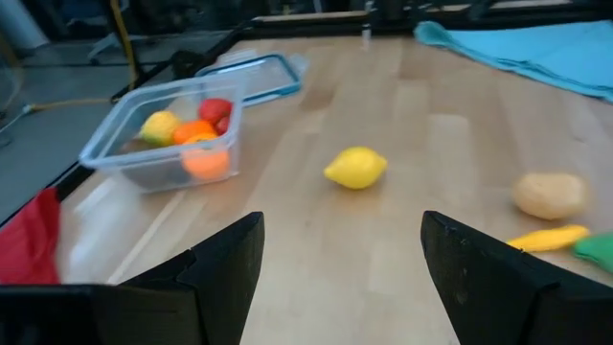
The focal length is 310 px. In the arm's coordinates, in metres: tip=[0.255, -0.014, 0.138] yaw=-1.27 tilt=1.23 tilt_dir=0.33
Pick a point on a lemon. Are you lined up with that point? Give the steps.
Lemon: pixel (356, 168)
Spot straight below the gripper: below the image
Error right in the image: about 0.028 m
Error up in the image: about 0.168 m
Image right, in the arm's axes = (cos(yaw), sin(yaw)) = (cos(-1.27), sin(-1.27)) = (0.296, -0.955)
Image up, in the arm's axes = (-sin(yaw), cos(yaw)) = (0.955, 0.296)
Move = error right * image right + error up * image up = 0.028 * (0.296, -0.955) + 0.168 * (0.955, 0.296) = (0.169, 0.023) m
New position = tip + move = (0.255, -0.014) + (0.169, 0.023) = (0.424, 0.009) m
Distance to move = sqrt(0.169^2 + 0.023^2) = 0.171 m
Lined up (within 0.02 m)? 0.171 >= 0.02, so no
